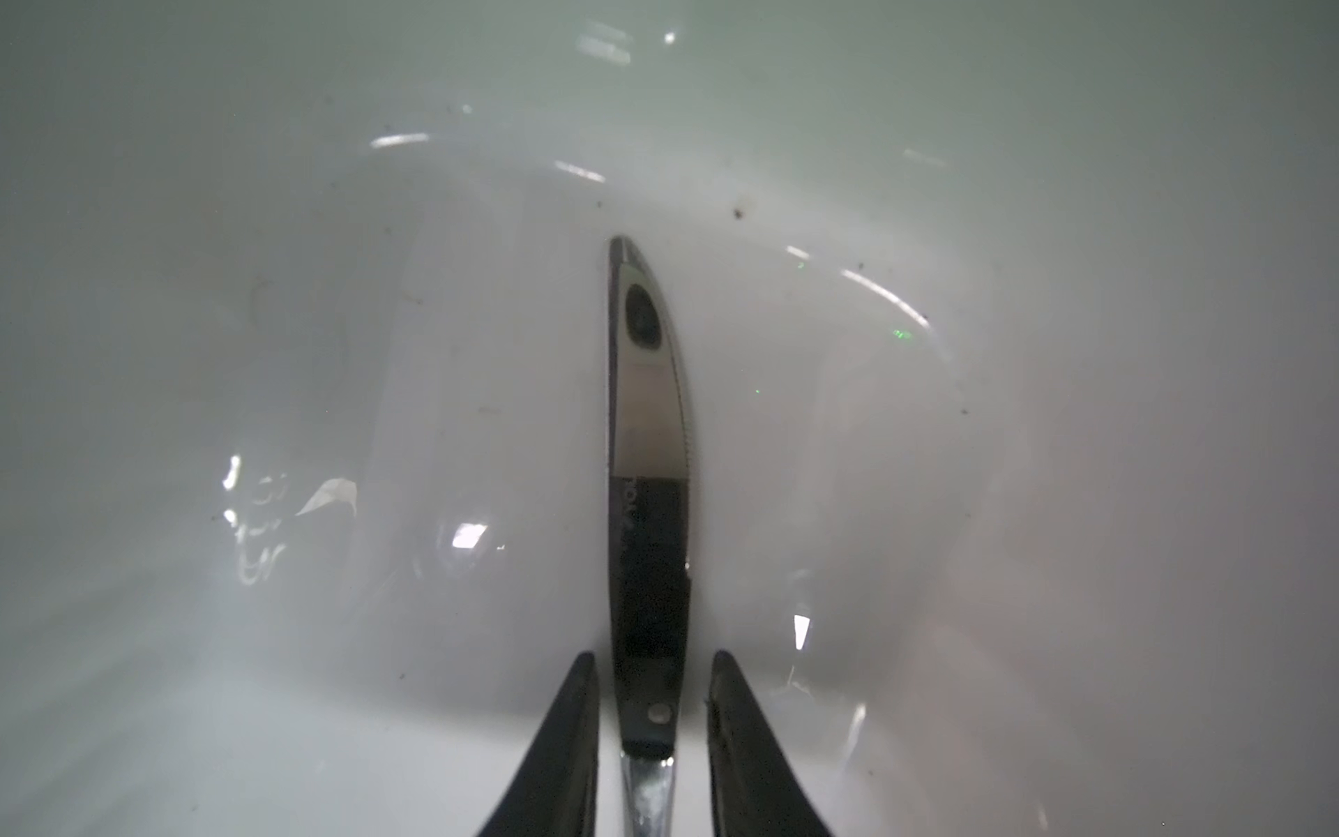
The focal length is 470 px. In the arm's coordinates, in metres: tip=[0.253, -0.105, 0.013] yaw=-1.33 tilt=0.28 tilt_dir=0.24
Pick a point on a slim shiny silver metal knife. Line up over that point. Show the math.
Slim shiny silver metal knife: at (648, 428)
Where the gripper would land: (655, 685)
Error right in the picture ≈ -0.001 m
Error up in the picture ≈ 0.051 m
Picture right, in the arm's axes = (cos(yaw), sin(yaw)) = (cos(-1.33), sin(-1.33)) = (0.238, -0.971)
Picture up, in the arm's axes = (-sin(yaw), cos(yaw)) = (0.971, 0.238)
Move = error right * picture right + error up * picture up = -0.001 * (0.238, -0.971) + 0.051 * (0.971, 0.238) = (0.049, 0.013) m
New position = tip + move = (0.253, -0.105) + (0.049, 0.013) = (0.302, -0.092) m
Length of the move = sqrt(0.049^2 + 0.013^2) = 0.051 m
Lined up before the move (within 0.02 m)? 0.051 >= 0.02, so no
